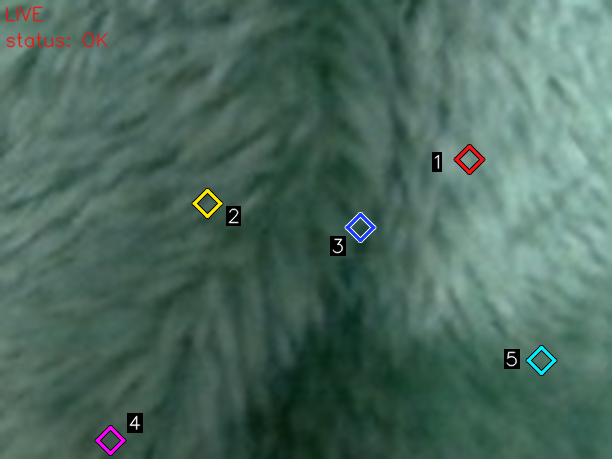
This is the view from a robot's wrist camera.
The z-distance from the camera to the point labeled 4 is 0.074m.
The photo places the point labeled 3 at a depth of 0.076m.
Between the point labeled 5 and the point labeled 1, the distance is 0.018m.
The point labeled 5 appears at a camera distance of 0.078m.
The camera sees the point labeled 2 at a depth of 0.072m.
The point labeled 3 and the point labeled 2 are 0.013m apart.
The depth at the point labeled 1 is 0.075m.
